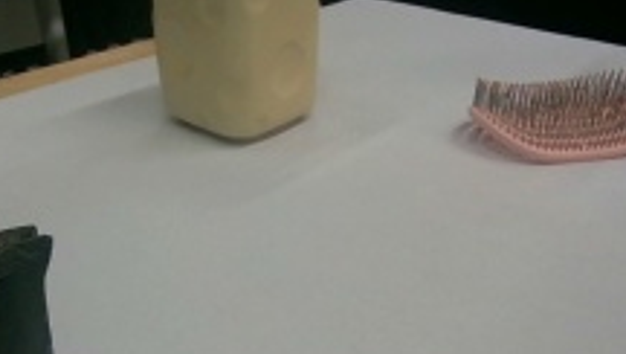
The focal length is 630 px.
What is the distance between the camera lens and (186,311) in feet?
0.82

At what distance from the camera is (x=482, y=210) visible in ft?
1.08

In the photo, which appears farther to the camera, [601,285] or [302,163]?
[302,163]

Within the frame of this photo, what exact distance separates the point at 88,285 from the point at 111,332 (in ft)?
0.11

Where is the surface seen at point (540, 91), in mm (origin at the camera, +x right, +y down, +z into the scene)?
(148, -55, 419)

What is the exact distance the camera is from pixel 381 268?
282 mm

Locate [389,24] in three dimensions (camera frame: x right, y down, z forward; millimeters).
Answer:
(76, -151, 647)

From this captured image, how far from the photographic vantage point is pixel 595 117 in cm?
40.3

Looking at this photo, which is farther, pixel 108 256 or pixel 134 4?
pixel 134 4

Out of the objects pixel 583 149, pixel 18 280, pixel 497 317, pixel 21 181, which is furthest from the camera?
pixel 583 149

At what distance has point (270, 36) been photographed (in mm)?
367

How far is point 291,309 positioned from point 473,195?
5.43 inches

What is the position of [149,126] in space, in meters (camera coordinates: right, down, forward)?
(-0.107, -0.032, 0.411)

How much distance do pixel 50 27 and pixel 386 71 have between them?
154.2 centimetres

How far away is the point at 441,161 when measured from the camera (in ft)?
1.25

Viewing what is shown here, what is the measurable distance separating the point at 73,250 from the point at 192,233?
0.06 meters

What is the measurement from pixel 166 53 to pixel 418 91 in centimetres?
19.2

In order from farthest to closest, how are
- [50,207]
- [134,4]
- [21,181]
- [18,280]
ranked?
[134,4] > [21,181] > [50,207] > [18,280]

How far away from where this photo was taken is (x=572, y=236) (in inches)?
12.26

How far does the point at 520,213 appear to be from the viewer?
329mm

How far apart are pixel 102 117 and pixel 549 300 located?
0.30 metres

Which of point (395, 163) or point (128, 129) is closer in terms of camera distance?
point (395, 163)

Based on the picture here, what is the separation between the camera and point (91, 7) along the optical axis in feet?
7.26
